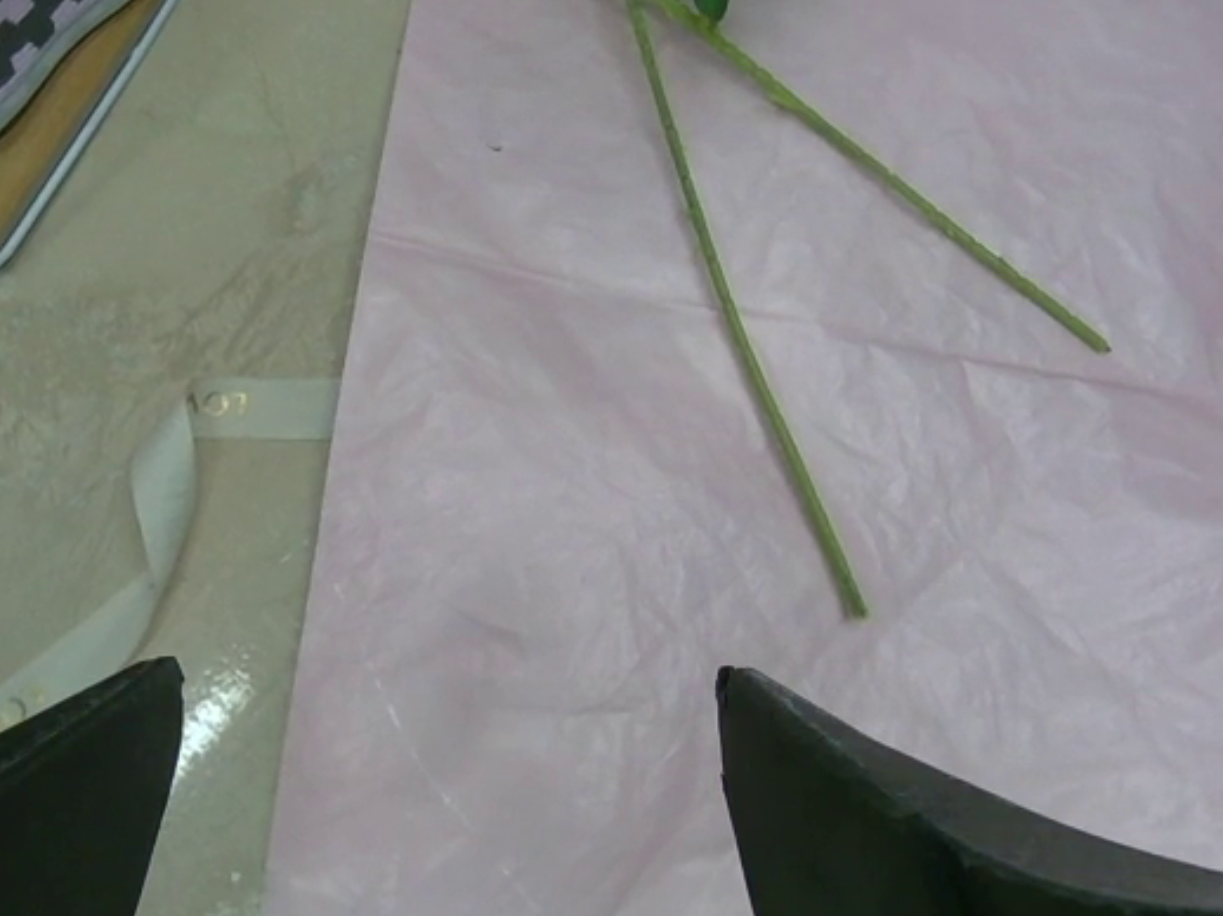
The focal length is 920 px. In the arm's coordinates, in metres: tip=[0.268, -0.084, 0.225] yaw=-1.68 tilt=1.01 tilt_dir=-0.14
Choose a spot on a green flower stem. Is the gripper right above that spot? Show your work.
Green flower stem: pixel (742, 341)
Going straight down, the gripper lands at: (440, 684)
Offset right in the image ~ 0.127 m
Offset up in the image ~ 0.144 m
Image right, in the arm's axes = (cos(yaw), sin(yaw)) = (cos(-1.68), sin(-1.68)) = (-0.109, -0.994)
Image up, in the arm's axes = (-sin(yaw), cos(yaw)) = (0.994, -0.109)
Move = offset right * image right + offset up * image up = 0.127 * (-0.109, -0.994) + 0.144 * (0.994, -0.109) = (0.129, -0.142) m
Goal = tip + move = (0.268, -0.084) + (0.129, -0.142) = (0.397, -0.226) m
Length of the move = sqrt(0.129**2 + (-0.142)**2) = 0.192 m
Lined up (within 0.02 m)? 0.192 >= 0.02, so no
